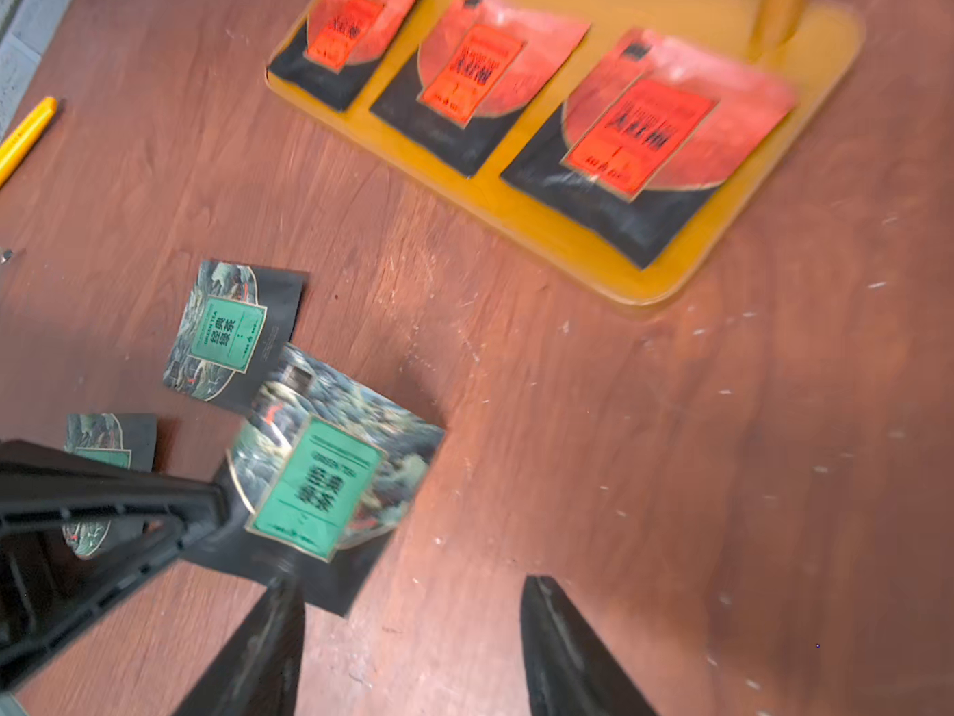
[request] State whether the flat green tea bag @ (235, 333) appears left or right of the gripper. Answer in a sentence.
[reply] Relative to the gripper, the flat green tea bag @ (235, 333) is on the left.
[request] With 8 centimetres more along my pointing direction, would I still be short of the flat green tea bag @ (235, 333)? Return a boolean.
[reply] True
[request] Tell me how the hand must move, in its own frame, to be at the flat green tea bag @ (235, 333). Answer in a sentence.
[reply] The hand-frame displacement from the fingertips to the flat green tea bag @ (235, 333) is 10.6 centimetres to the left, 2.7 centimetres down and 18.1 centimetres forward.
